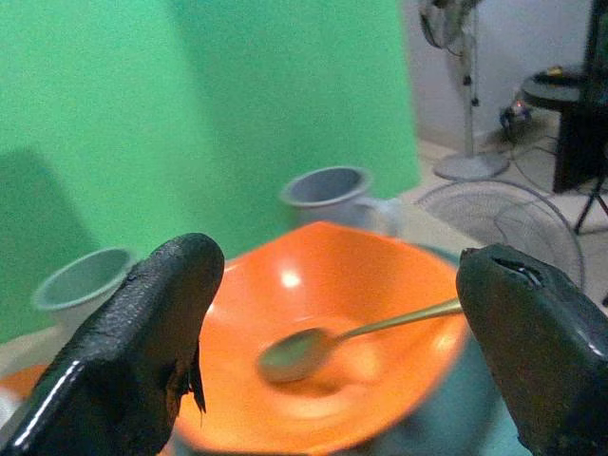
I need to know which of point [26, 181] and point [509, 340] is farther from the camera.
Point [26, 181].

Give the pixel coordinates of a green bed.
I can't spot any green bed.

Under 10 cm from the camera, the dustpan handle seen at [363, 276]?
I don't see the dustpan handle anywhere in the frame.

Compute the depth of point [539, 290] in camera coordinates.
7.1 cm.

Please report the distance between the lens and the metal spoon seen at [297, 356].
26.9 cm.

